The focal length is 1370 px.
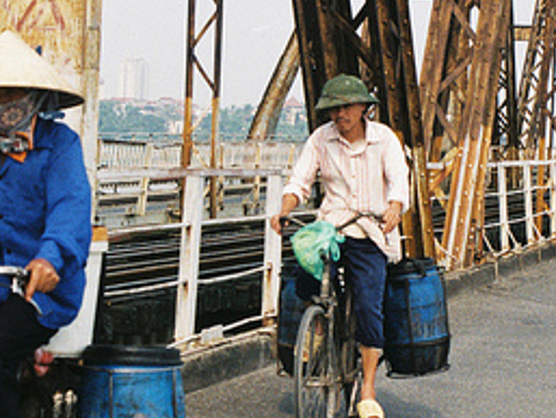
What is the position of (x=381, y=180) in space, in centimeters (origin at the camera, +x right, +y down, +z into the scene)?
(49, -13, 657)

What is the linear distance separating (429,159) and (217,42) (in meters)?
10.9

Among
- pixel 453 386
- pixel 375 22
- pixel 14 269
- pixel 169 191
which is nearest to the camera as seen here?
pixel 14 269

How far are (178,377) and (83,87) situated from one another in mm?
2537

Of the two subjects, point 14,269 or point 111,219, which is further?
point 111,219

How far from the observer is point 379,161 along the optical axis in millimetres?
6575

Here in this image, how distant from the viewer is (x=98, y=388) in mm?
3953

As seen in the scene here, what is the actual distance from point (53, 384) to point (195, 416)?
118 inches

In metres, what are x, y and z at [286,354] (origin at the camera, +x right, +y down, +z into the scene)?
(0.04, 0.66, 6.24)

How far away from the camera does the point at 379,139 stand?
260 inches

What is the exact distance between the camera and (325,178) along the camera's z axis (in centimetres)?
669

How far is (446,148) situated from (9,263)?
988 centimetres

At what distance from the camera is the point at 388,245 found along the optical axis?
6.62 metres

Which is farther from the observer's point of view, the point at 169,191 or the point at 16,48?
the point at 169,191

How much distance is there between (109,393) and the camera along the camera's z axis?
394 cm

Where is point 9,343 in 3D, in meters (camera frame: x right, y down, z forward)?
(-0.71, 0.35, 3.60)

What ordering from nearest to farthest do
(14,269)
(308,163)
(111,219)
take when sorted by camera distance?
(14,269) → (308,163) → (111,219)

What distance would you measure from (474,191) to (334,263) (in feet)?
24.3

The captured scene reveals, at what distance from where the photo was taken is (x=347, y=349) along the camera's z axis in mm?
6537

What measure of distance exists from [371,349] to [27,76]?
125 inches

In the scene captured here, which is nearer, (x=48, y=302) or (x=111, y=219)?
(x=48, y=302)

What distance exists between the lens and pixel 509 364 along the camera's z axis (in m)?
9.14

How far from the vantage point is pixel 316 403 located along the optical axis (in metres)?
6.02
